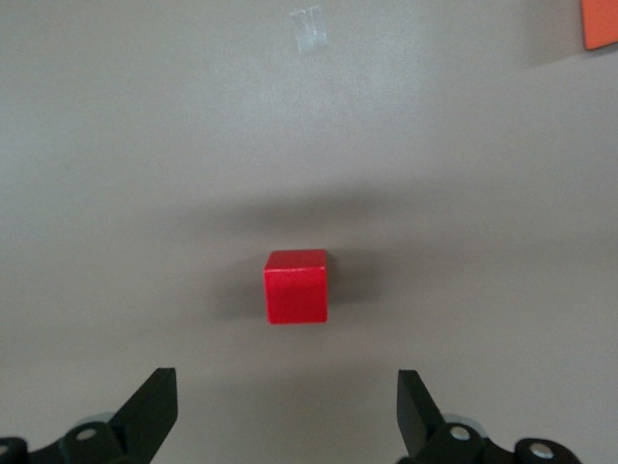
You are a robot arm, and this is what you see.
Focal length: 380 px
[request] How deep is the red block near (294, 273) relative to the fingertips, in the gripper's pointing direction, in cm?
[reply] 13.0 centimeters or so.
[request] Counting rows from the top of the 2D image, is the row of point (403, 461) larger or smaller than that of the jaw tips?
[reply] The row number is larger for point (403, 461).
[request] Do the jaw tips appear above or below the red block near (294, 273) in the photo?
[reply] In the photo, the jaw tips are below the red block near (294, 273).
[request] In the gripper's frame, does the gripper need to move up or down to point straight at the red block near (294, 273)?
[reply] It's up in the gripper's frame.
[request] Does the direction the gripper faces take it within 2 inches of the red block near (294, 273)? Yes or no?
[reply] Yes
